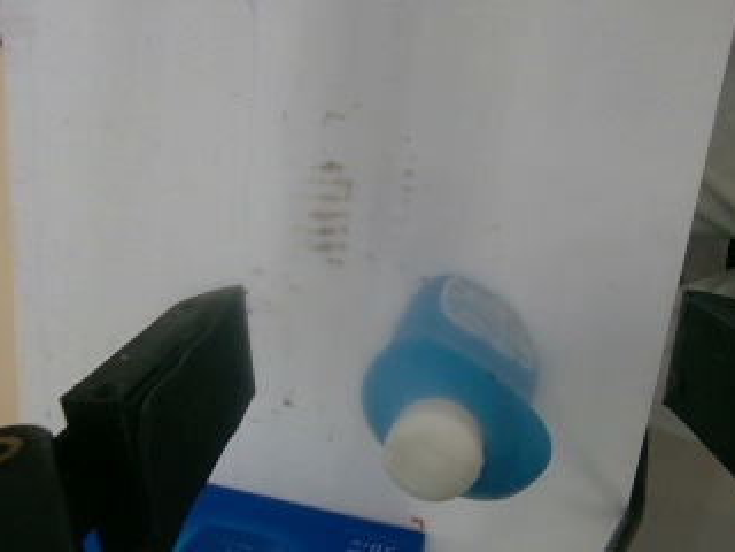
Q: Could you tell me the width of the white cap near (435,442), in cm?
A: Side to side, the width of the white cap near (435,442) is about 3.2 cm.
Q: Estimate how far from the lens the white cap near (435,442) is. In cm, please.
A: In camera coordinates, the white cap near (435,442) has a depth of 15.9 cm.
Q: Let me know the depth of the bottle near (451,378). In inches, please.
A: From where the picture was taken, the bottle near (451,378) is about 7.2 in away.
